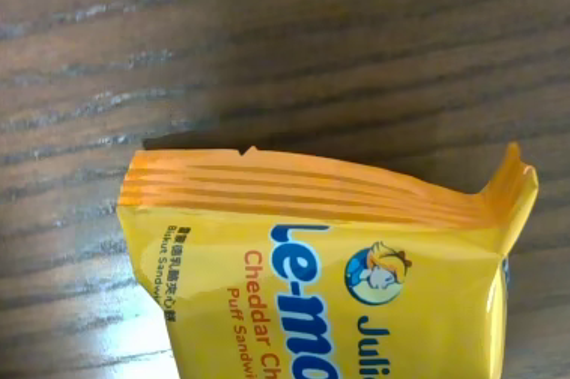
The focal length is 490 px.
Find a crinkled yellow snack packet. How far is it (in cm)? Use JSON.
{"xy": [318, 263], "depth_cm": 6.3}
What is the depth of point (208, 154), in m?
0.078
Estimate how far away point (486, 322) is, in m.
0.065
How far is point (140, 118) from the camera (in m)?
0.081
